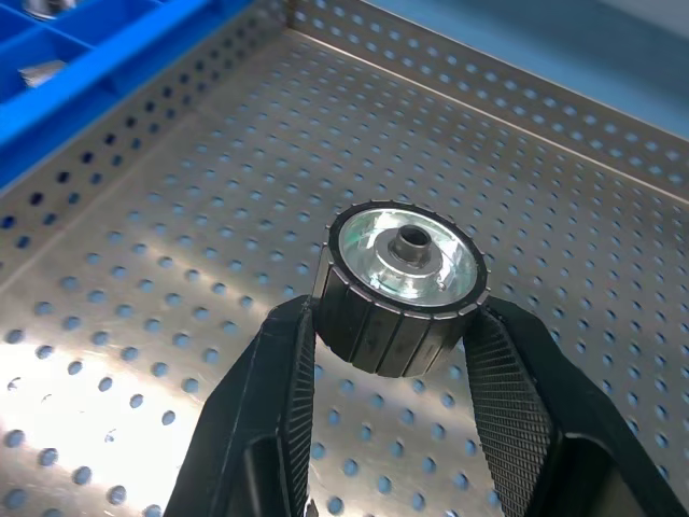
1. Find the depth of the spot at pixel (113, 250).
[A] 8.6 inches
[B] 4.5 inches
A
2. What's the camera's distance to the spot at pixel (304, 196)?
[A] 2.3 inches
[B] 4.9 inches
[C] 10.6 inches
C
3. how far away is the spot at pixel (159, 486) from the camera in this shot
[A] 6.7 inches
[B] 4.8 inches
A
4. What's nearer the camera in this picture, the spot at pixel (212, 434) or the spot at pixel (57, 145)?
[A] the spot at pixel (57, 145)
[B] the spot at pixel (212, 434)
B
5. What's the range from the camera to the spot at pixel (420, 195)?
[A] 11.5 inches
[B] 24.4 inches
A
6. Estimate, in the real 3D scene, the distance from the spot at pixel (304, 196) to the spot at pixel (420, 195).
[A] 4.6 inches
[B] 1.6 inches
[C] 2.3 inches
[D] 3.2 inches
D
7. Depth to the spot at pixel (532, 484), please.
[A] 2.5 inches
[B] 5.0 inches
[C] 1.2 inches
A
